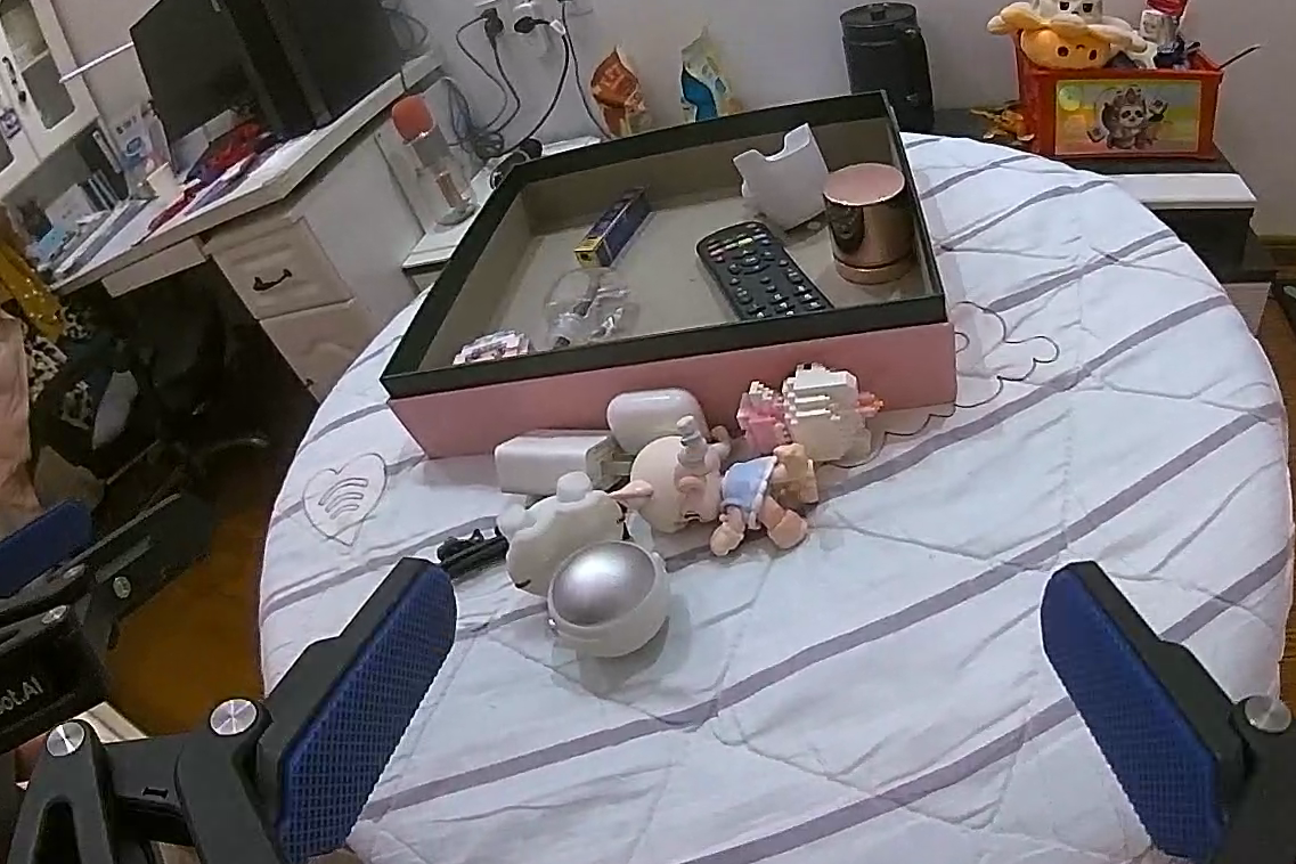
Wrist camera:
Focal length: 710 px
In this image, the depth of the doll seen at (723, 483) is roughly 28.1 cm.
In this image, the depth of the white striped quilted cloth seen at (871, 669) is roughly 22.5 cm.
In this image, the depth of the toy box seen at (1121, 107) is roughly 91.8 cm.
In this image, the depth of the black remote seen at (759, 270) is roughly 38.3 cm.
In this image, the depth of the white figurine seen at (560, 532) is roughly 25.2 cm.
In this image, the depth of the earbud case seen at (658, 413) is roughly 29.9 cm.
